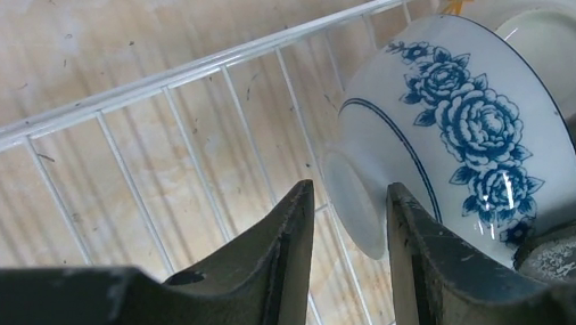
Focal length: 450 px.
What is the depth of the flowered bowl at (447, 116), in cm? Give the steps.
Physical size ≈ 8.5 cm
Opposite edges: (345, 226), (543, 85)
Apparent size = sqrt((543 - 345)^2 + (226 - 85)^2) = 243 px
Distance from the camera = focal length * physical size / apparent size = 450 * 8.5 / 243 = 15.7 cm
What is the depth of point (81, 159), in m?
0.208
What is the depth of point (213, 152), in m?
0.240
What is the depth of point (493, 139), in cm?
14.2
